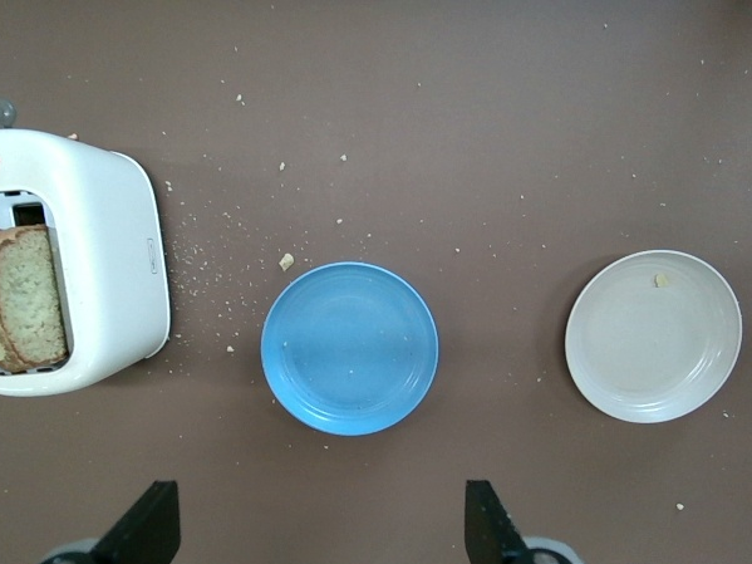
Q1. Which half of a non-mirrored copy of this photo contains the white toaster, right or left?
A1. left

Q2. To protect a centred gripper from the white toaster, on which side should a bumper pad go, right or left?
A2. left

